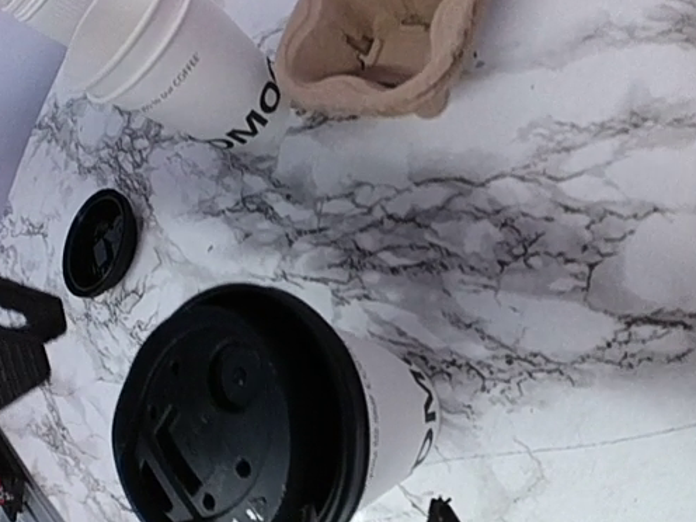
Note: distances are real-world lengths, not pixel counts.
From point [205, 176], how far is point [94, 90]? Roughly is fine.
13 centimeters
What's the z-distance of point [24, 490] from the camera? Roughly is fine.
39 centimeters
Let me check the distance from point [24, 490] to point [62, 104]. Roughly is fine.
45 centimeters
distance from camera to point [73, 341]? Roughly is fine.
38 centimeters
